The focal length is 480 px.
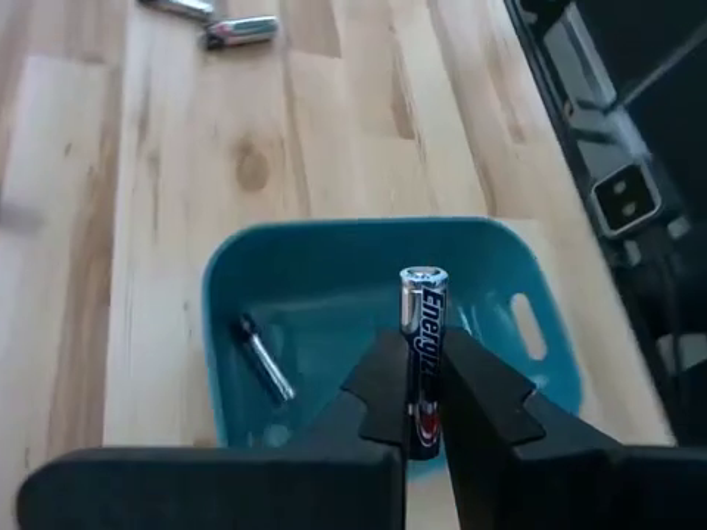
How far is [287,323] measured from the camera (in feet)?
0.771

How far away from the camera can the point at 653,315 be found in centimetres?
33.0

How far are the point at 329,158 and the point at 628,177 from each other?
0.213 meters

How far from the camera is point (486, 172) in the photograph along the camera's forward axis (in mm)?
336

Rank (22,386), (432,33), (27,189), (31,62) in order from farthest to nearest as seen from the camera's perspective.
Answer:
(432,33) → (31,62) → (27,189) → (22,386)

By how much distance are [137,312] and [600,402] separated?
0.264 m

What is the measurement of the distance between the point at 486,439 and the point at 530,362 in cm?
18.3

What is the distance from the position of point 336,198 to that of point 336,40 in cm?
13.5

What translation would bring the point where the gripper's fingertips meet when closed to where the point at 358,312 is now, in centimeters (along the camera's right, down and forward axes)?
(-1.4, 0.5, 14.1)

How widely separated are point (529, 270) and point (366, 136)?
14.2cm

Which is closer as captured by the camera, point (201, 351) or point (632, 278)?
point (201, 351)

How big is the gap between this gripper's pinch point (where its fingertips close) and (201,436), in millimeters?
135

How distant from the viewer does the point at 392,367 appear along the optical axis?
0.083 metres

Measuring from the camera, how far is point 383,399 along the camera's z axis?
0.070 metres

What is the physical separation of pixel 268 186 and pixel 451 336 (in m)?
0.191

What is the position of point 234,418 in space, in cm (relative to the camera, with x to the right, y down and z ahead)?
(-5.1, 6.6, 20.9)

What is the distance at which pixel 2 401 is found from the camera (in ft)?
0.608

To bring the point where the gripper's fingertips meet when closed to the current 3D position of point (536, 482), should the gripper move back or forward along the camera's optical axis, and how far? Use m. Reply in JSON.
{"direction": "back", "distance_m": 0.059}

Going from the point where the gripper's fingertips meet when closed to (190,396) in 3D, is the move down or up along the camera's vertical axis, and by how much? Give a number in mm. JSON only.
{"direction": "down", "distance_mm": 36}

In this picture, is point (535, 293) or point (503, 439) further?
point (535, 293)

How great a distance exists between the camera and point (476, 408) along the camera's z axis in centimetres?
6.9

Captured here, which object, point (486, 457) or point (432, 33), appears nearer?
point (486, 457)

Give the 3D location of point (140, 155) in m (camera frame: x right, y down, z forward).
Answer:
(-0.107, -0.056, 0.249)

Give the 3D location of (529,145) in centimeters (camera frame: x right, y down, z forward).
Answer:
(13.9, -9.5, 36.8)

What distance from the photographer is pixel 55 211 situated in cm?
22.2

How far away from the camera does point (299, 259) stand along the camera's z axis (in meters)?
0.219

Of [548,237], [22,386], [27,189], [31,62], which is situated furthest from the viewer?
[548,237]
